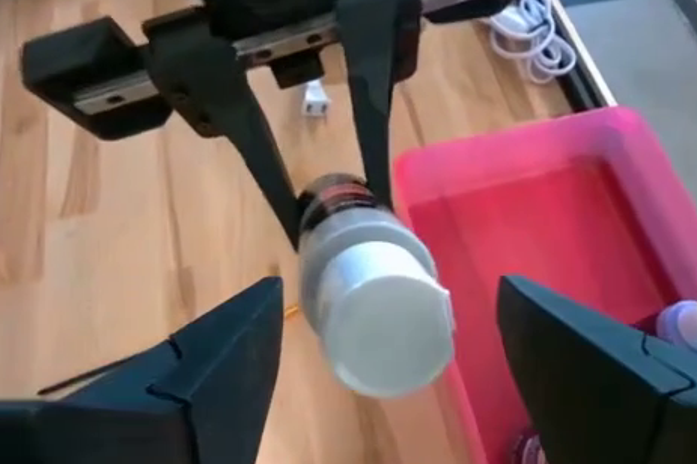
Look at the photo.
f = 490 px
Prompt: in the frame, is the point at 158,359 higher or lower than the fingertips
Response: lower

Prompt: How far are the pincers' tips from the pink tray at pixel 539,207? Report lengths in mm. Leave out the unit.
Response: 311

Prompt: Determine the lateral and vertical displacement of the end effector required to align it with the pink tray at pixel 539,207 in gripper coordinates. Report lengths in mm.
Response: 135 to the right, then 73 down

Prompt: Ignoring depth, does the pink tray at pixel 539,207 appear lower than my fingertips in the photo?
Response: no

